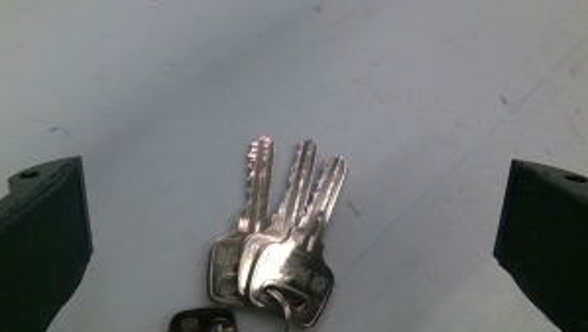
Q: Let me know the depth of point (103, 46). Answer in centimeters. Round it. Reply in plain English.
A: Close to 14 cm.
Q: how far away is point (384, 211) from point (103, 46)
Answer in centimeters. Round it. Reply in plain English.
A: Best guess: 11 cm.
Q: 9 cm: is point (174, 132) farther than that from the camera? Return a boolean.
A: True
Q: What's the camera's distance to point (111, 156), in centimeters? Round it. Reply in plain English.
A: Around 13 cm.
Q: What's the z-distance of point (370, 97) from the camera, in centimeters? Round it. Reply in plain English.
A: I'd say 15 cm.
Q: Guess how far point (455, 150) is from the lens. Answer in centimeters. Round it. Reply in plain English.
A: It's about 15 cm away.
